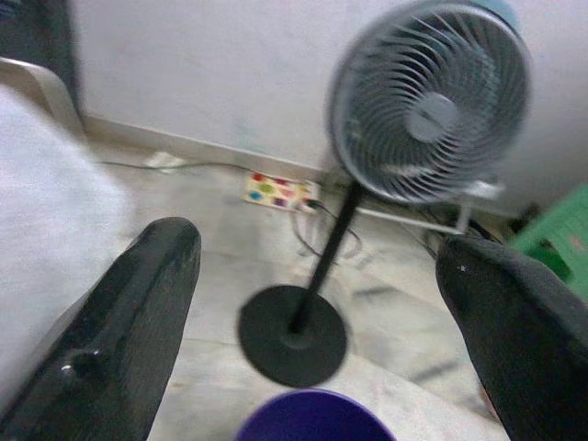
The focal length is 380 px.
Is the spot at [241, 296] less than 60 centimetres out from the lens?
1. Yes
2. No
2
